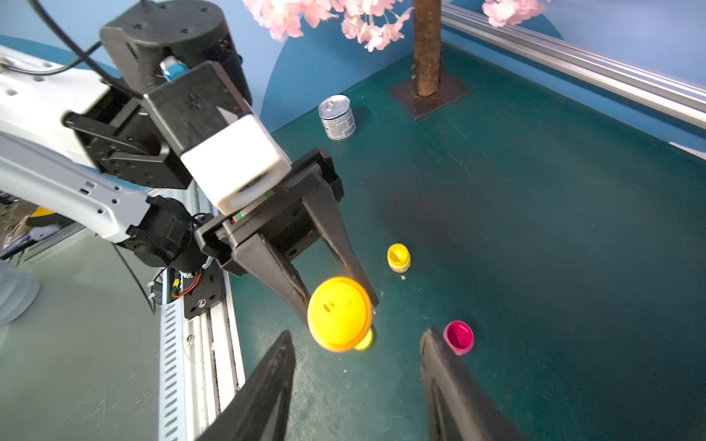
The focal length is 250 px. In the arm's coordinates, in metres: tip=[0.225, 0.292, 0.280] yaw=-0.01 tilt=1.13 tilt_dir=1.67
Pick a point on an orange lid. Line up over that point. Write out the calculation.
Orange lid: pixel (339, 312)
Spot straight below the gripper: (402, 391)
Offset right in the image ≈ -0.013 m
Offset up in the image ≈ 0.018 m
Image right, in the arm's axes = (cos(yaw), sin(yaw)) = (cos(-0.01), sin(-0.01)) = (1.000, -0.010)
Image up, in the arm's axes = (-sin(yaw), cos(yaw)) = (0.010, 1.000)
Move = offset right × image right + offset up × image up = -0.013 × (1.000, -0.010) + 0.018 × (0.010, 1.000) = (-0.013, 0.018) m
Target = tip + move = (0.225, 0.292) + (-0.013, 0.018) = (0.212, 0.310) m
Distance to move = √((-0.013)² + 0.018²) = 0.022 m
Lined up before the move (within 0.02 m)? 0.022 ≥ 0.02, so no
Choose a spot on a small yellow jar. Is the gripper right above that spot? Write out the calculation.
Small yellow jar: pixel (399, 258)
Spot straight below the gripper: (402, 391)
Offset right in the image ≈ 0.013 m
Offset up in the image ≈ 0.149 m
Image right, in the arm's axes = (cos(yaw), sin(yaw)) = (cos(-0.01), sin(-0.01)) = (1.000, -0.010)
Image up, in the arm's axes = (-sin(yaw), cos(yaw)) = (0.010, 1.000)
Move = offset right × image right + offset up × image up = 0.013 × (1.000, -0.010) + 0.149 × (0.010, 1.000) = (0.014, 0.149) m
Target = tip + move = (0.225, 0.292) + (0.014, 0.149) = (0.239, 0.441) m
Distance to move = √(0.014² + 0.149²) = 0.150 m
Lined up (within 0.02 m)? 0.150 ≥ 0.02, so no
